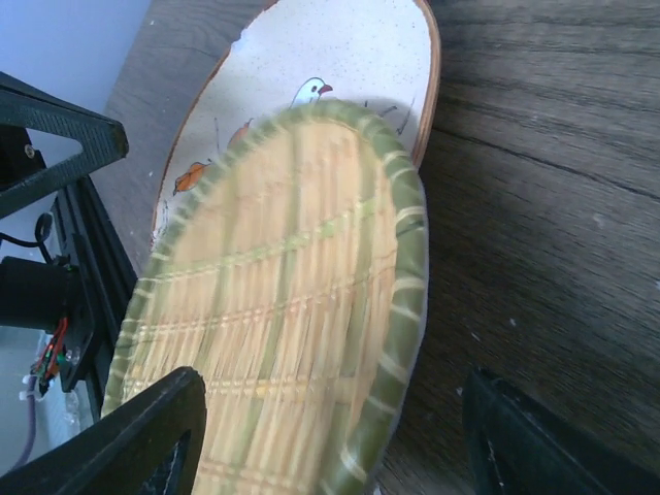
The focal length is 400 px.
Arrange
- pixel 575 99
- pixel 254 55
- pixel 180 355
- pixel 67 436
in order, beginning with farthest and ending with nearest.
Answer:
pixel 67 436 → pixel 254 55 → pixel 180 355 → pixel 575 99

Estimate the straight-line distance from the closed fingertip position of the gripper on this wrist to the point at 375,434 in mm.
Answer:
16

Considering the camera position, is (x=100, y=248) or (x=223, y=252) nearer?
(x=223, y=252)

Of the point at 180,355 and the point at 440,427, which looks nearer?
the point at 440,427

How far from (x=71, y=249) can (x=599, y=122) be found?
1.557 ft

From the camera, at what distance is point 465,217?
0.454ft

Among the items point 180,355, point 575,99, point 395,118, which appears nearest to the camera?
point 575,99

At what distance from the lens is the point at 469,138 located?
146 mm

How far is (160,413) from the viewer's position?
0.234 ft

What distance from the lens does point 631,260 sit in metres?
0.103

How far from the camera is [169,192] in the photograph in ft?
0.858

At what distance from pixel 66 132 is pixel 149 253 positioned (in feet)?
0.509

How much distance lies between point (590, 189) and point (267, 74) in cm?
18.2

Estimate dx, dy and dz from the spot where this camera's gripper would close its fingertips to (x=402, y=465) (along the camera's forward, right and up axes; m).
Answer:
(0.035, 0.023, -0.037)

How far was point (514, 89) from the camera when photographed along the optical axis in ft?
0.455

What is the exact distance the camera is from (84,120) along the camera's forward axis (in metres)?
0.173

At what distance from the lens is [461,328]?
0.424 feet

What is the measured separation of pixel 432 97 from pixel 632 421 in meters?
0.104

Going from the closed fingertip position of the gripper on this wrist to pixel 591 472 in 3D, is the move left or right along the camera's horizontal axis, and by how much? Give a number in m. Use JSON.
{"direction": "right", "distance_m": 0.033}

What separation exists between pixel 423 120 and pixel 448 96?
0.035 meters

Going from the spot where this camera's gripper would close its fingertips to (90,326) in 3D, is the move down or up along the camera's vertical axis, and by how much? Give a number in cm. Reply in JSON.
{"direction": "down", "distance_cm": 3.1}

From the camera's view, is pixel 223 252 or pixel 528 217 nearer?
pixel 528 217

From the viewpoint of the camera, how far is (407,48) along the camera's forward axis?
5.77 inches

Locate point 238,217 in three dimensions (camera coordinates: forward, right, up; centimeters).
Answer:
(19.3, -4.3, 1.5)

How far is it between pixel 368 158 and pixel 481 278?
5.3 cm

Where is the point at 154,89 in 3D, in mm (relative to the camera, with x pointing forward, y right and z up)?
(422, -184, 167)

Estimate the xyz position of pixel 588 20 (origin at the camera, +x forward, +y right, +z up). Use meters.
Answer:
(0.127, 0.083, 0.073)
